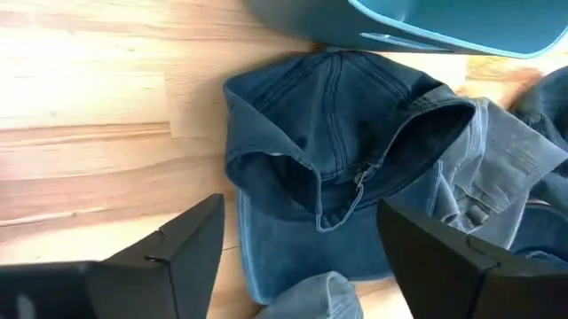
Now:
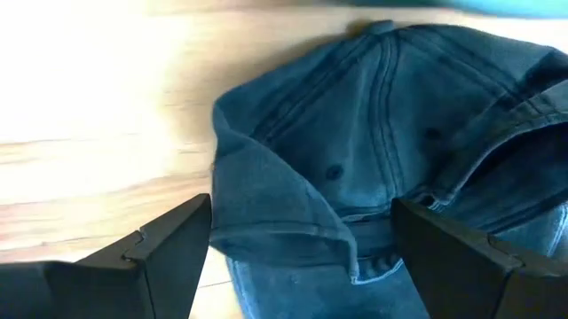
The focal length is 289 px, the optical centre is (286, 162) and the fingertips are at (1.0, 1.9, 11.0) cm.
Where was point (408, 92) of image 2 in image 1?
[347, 93]
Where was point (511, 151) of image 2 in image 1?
[410, 130]
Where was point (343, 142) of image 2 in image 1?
[308, 121]
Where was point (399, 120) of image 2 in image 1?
[342, 112]
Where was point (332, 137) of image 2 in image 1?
[300, 117]
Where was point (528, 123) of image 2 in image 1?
[419, 110]
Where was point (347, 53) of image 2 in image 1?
[311, 61]
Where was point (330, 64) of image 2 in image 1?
[300, 67]
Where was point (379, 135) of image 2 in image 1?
[329, 120]
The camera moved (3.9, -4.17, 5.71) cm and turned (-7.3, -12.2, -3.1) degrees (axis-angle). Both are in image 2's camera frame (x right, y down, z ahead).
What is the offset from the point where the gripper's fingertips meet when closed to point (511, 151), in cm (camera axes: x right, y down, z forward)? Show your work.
In image 1: (410, 130)
Lens distortion: small
With the camera's turn undone = (410, 130) rotated by (7.3, 12.2, 3.1) degrees = (499, 95)
Shift in y = 95 - 151 = -56 px
Pixels from centre = 95 - 162 = -67 px
Depth = (focal length × move down - pixels from centre × move ahead) / shift = (289 × (-4.17) - (-67) × 5.71) / (-56) = (-1205.13 - (-382.57)) / (-56) = -822.56 / (-56) = 14.7 cm
Right of the camera ≈ 11.6 cm
Down from the camera ≈ -0.5 cm
From the fingertips = (right, down, depth) - fingertips = (11.6, -0.5, 14.7) - (1.0, 1.9, 11.0) = (10.6, -2.4, 3.7) cm
Between the fingers? no
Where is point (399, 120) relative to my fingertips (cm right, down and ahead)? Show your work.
In image 1: (342, 112)
Lens distortion: small
With the camera's turn undone = (342, 112) rotated by (7.3, 12.2, 3.1) degrees = (417, 73)
Shift in y = 73 - 120 = -47 px
Pixels from centre = 73 - 162 = -89 px
Depth = (focal length × move down - pixels from centre × move ahead) / shift = (289 × (-4.17) - (-89) × 5.71) / (-47) = (-1205.13 - (-508.19)) / (-47) = -696.94 / (-47) = 14.8 cm
Right of the camera = (x - centre x) × depth / focal length = (399 - 286) × 14.8 / 289 = 5.8 cm
Down from the camera = (y - centre y) × depth / focal length = (120 - 162) × 14.8 / 289 = -2.2 cm
From the fingertips = (right, down, depth) - fingertips = (5.8, -2.2, 14.8) - (1.0, 1.9, 11.0) = (4.8, -4.1, 3.8) cm
Between the fingers? no
